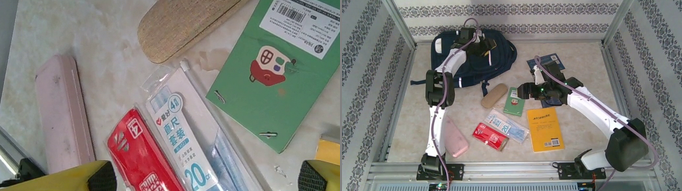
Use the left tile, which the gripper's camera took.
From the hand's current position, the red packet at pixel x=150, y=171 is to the left.
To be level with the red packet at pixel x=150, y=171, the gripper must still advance 165 mm.
